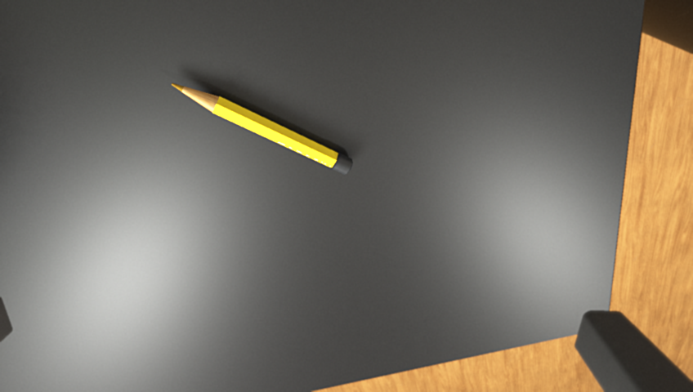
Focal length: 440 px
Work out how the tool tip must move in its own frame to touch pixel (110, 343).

18.2 cm left, 19.4 cm down and 20.5 cm forward

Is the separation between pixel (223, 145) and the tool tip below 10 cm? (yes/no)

no

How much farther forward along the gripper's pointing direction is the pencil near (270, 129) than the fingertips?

approx. 17.0 cm

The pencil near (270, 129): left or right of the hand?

left

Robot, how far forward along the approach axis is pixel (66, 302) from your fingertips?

approx. 19.5 cm

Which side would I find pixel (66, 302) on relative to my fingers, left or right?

left

